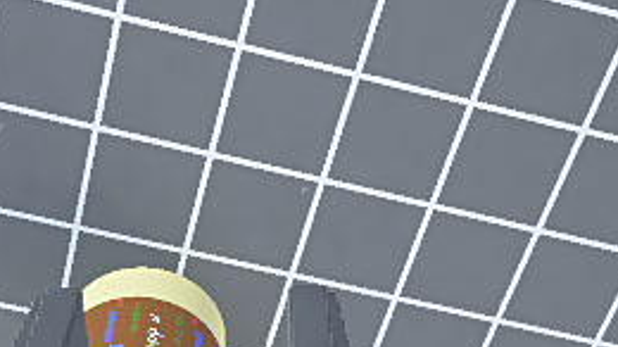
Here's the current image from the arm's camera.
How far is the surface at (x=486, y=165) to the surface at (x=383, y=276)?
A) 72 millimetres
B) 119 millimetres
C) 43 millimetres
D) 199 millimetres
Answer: C
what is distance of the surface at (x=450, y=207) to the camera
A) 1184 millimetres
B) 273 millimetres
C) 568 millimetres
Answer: B
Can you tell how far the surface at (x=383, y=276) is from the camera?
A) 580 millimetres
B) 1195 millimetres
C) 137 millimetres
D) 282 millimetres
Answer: D
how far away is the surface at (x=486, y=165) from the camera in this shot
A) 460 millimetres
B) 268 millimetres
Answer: B
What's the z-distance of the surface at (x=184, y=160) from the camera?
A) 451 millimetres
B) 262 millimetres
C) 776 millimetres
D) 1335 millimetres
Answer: B
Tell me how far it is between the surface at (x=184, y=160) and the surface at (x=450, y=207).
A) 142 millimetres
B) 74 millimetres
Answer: B
